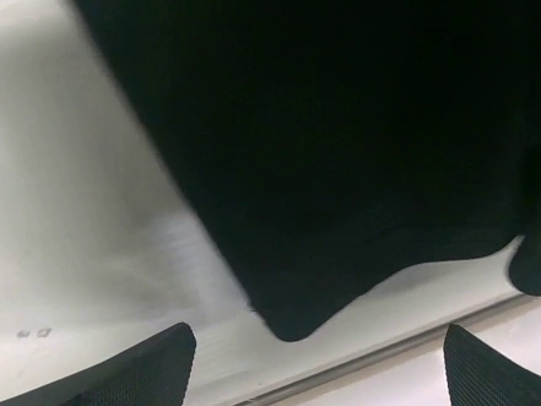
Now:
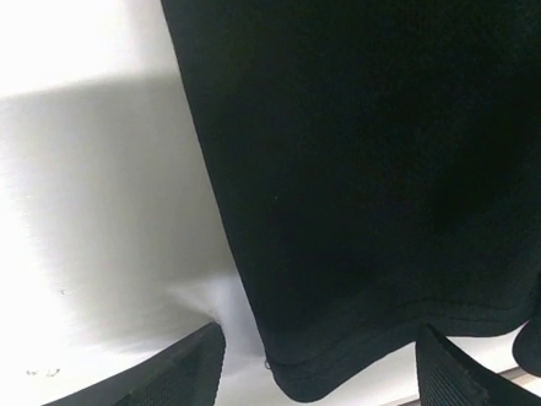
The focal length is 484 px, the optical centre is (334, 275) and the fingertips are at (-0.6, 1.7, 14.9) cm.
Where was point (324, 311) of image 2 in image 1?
[299, 247]
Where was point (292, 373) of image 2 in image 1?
[278, 313]
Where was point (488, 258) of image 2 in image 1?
[464, 173]
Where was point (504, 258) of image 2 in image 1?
[480, 171]
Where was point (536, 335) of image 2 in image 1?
[527, 253]
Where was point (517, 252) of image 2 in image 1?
[492, 163]
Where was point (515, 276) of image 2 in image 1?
[495, 190]
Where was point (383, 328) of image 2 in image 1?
[361, 261]
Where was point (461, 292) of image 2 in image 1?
[438, 214]
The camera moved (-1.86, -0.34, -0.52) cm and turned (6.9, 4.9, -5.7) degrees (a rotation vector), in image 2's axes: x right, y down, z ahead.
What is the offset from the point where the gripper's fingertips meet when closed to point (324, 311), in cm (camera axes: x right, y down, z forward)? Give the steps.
Same point in image 1: (299, 247)
Lens distortion: small
Without the rotation = (299, 247) rotated by (-6.9, -4.9, 5.7) degrees = (257, 300)
Disparity in x = 257 − 324 = -67 px
Pixels from centre = 257 − 334 = -77 px
Depth = (focal length × move right − pixels from centre × move ahead) / disparity = (484 × (-1.86) − (-77) × (-0.52)) / (-67) = (-900.24 − 40.04) / (-67) = -940.28 / (-67) = 14.0 cm
Right of the camera = (x − centre x) × depth / focal length = (324 − 334) × 14.0 / 484 = -0.3 cm
Down from the camera = (y − centre y) × depth / focal length = (311 − 275) × 14.0 / 484 = 1.0 cm
Offset = (right, down, depth) − fingertips = (-0.3, 1.0, 14.0) − (-0.6, 1.7, 14.9) = (0.3, -0.7, -0.9) cm
Is that point where the fingertips would close? maybe
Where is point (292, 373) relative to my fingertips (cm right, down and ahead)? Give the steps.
Same point in image 1: (278, 313)
Lens distortion: small
Without the rotation = (278, 313) rotated by (-6.9, -4.9, 5.7) degrees = (228, 365)
Disparity in x = 228 − 292 = -64 px
Pixels from centre = 228 − 334 = -106 px
Depth = (focal length × move right − pixels from centre × move ahead) / disparity = (484 × (-1.86) − (-106) × (-0.52)) / (-64) = (-900.24 − 55.12) / (-64) = -955.36 / (-64) = 14.9 cm
Right of the camera = (x − centre x) × depth / focal length = (292 − 334) × 14.9 / 484 = -1.3 cm
Down from the camera = (y − centre y) × depth / focal length = (373 − 275) × 14.9 / 484 = 3.0 cm
Offset = (right, down, depth) − fingertips = (-1.3, 3.0, 14.9) − (-0.6, 1.7, 14.9) = (-0.7, 1.3, 0.0) cm
Is that point where the fingertips would close? yes
